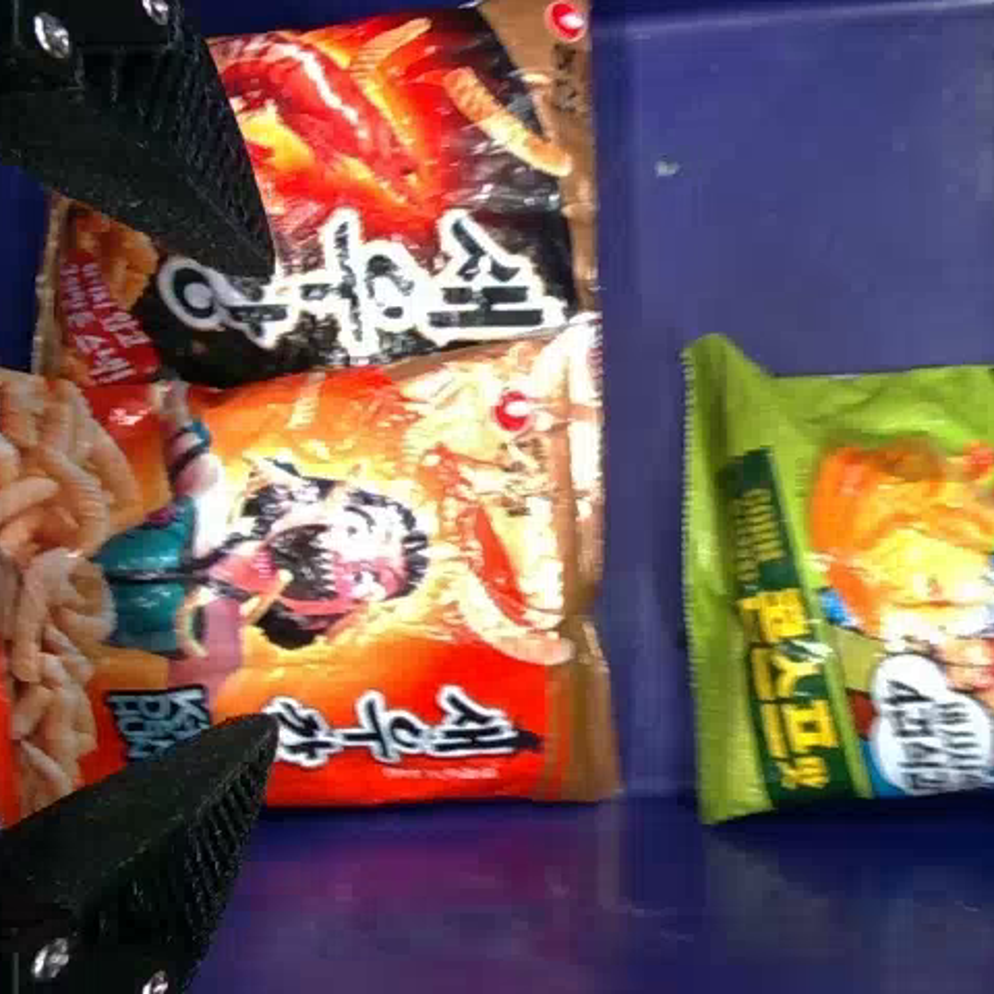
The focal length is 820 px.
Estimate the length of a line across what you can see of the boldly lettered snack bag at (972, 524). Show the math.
Real size ≈ 14.3 cm
Edge pixels: (972, 368), (974, 788)
Size in the image = √((974 − 972)² + (788 − 368)²) = 420 px
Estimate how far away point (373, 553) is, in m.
0.26
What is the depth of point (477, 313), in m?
0.28
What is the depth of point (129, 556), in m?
0.26
